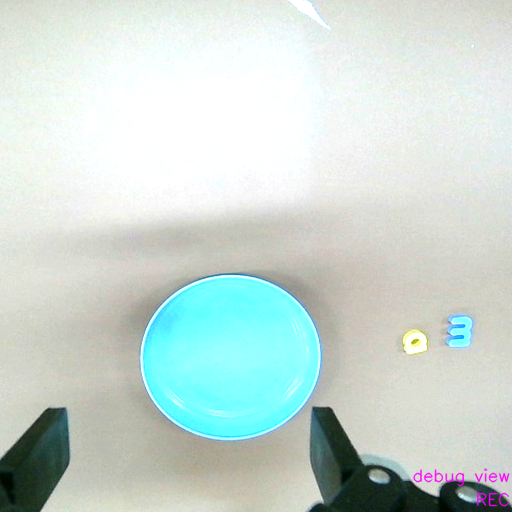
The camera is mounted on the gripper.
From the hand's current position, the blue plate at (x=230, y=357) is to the right.
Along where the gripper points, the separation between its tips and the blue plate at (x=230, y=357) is 304 mm.
